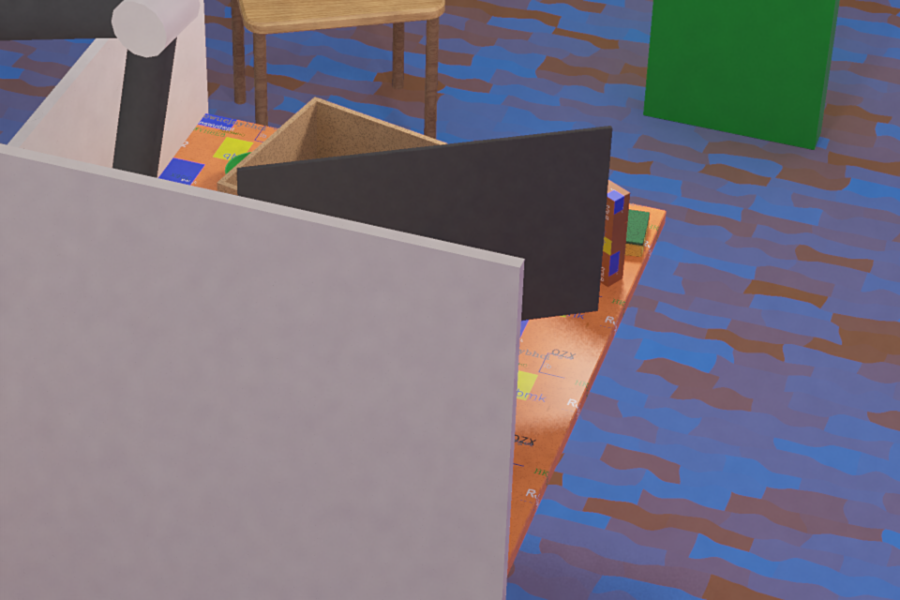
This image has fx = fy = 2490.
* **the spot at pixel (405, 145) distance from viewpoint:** 14 ft.
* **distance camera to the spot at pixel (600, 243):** 13 ft.
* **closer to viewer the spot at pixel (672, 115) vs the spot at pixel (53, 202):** The spot at pixel (53, 202).
